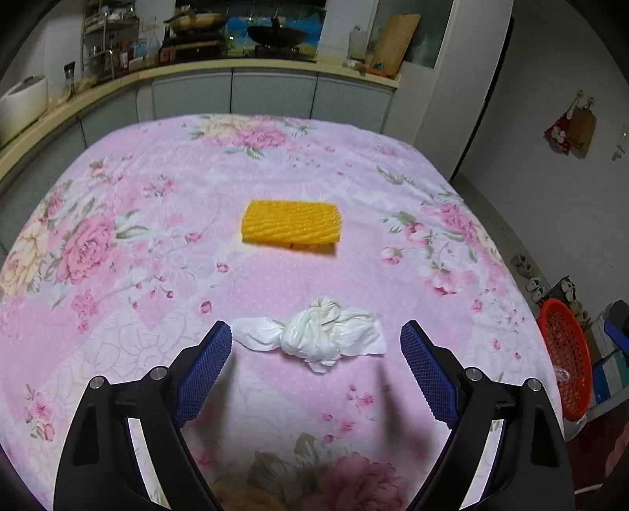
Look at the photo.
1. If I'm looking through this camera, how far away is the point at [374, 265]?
around 196 millimeters
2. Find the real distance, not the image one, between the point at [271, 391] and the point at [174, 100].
around 1134 millimeters
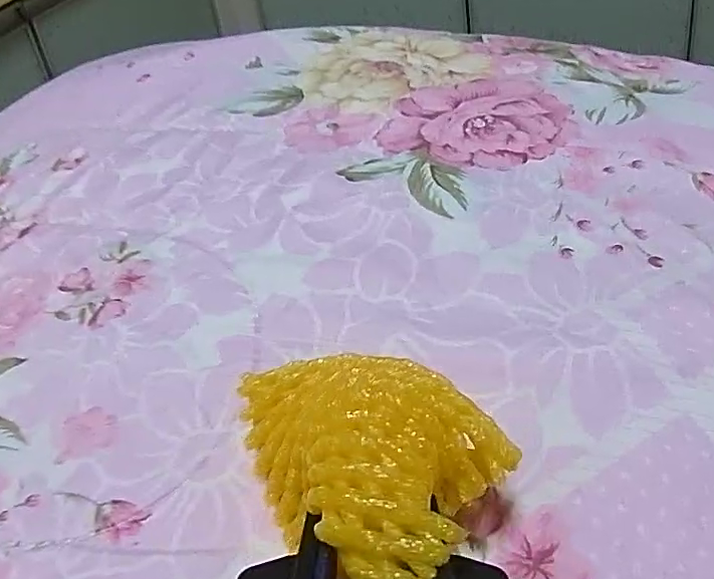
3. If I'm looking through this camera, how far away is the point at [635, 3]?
around 821 millimeters
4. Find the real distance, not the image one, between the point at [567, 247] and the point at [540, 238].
around 10 millimeters
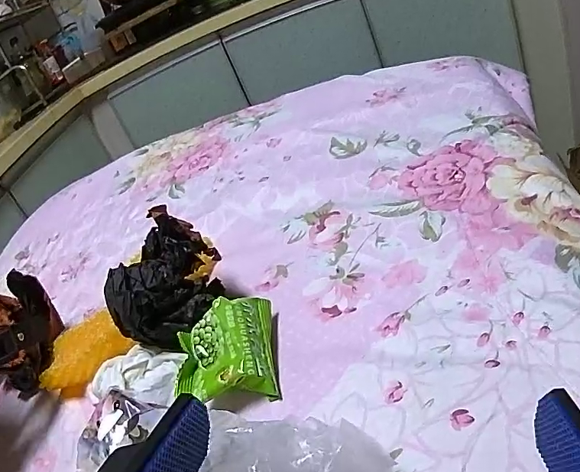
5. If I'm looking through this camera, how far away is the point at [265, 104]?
around 558 millimeters
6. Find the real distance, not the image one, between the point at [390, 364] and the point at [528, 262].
around 84 millimeters
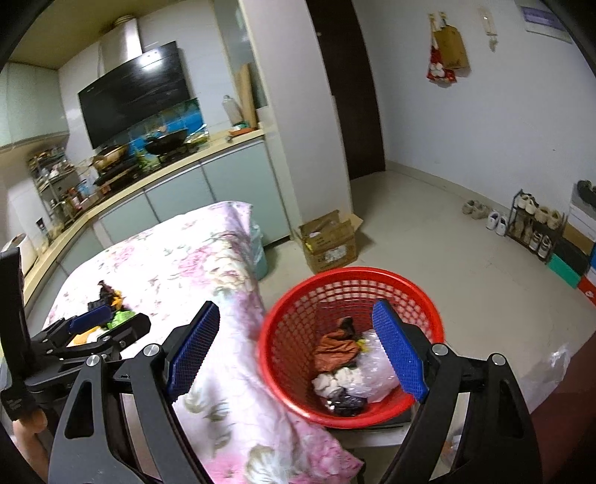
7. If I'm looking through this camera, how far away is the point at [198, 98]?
around 1339 millimeters
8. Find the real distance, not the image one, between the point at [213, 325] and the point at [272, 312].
around 172 millimeters
